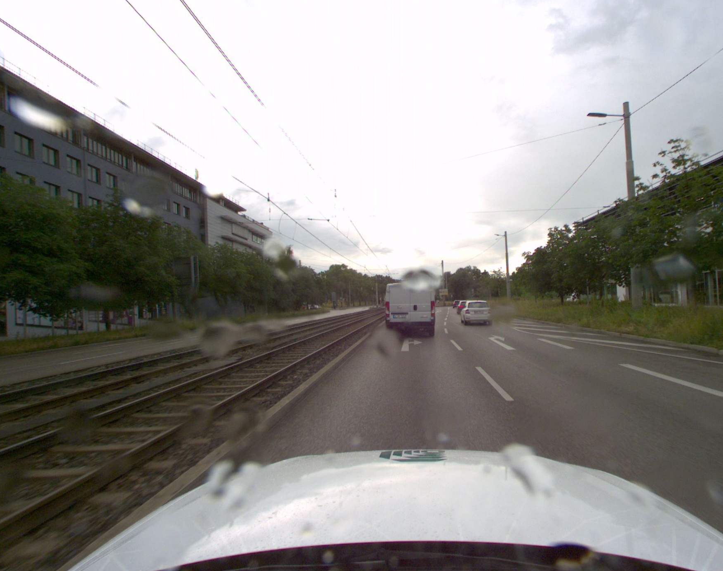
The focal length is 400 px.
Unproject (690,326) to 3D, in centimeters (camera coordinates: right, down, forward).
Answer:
(1046, 128, 1151)

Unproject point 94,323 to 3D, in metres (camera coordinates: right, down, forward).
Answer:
(-28.46, 4.13, 46.84)

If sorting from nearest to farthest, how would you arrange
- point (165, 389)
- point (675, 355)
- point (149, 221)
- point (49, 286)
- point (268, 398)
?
point (268, 398) < point (165, 389) < point (675, 355) < point (49, 286) < point (149, 221)

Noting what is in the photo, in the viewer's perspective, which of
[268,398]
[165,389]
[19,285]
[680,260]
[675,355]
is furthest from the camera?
[19,285]

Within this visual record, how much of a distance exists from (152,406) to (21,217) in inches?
911

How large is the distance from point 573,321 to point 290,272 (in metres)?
60.0

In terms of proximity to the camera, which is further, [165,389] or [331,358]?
[331,358]

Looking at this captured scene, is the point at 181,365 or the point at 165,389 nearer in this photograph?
the point at 165,389

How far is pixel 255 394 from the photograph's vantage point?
7.08 meters

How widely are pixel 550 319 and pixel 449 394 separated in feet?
62.1

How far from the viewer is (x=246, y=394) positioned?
22.0 ft

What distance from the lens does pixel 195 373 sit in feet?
30.8

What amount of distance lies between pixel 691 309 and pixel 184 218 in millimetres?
65617

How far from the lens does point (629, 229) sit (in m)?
15.9

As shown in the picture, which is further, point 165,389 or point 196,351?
point 196,351

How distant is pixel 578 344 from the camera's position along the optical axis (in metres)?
12.1

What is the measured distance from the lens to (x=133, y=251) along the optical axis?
31298 millimetres

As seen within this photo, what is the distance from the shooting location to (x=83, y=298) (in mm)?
28074

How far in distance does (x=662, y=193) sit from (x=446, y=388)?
13314mm

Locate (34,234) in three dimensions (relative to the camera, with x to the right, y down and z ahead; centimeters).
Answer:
(-1695, -258, 2334)

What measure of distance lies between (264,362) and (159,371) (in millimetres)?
2498

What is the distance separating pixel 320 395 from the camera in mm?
6564

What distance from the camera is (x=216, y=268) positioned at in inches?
1876
